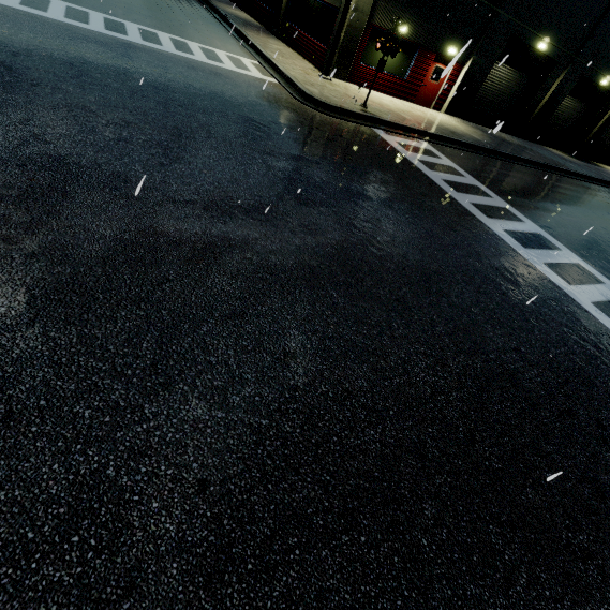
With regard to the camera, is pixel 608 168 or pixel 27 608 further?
pixel 608 168

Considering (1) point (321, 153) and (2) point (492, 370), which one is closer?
(2) point (492, 370)

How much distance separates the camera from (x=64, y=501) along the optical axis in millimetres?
2312

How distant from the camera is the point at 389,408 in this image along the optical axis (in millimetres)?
3724

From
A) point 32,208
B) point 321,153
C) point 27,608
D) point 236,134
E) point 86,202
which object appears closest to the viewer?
point 27,608

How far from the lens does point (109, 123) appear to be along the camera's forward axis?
6.44 metres

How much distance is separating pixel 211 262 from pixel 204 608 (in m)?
3.49

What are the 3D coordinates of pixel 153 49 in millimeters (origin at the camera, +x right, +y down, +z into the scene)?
(-4797, -8114, 11038)

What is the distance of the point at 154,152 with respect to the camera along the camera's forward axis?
619 centimetres

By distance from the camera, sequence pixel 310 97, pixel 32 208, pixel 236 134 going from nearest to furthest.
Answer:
1. pixel 32 208
2. pixel 236 134
3. pixel 310 97

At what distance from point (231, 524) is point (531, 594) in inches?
101

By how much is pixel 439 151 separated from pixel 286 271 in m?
12.0

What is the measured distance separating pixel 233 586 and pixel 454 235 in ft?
25.3

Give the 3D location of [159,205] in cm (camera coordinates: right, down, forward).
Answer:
(-214, -147, 508)

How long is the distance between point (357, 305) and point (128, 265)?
2.97 metres

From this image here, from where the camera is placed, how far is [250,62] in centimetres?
1438

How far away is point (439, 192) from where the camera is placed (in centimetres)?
991

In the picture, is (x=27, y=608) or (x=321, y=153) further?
(x=321, y=153)

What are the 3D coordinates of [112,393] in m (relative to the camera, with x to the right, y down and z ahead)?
(-1.63, 0.75, 2.92)

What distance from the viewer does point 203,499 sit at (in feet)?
8.43

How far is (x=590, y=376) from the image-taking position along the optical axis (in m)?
5.45

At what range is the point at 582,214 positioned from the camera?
45.9ft

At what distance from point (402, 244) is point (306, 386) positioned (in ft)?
13.7
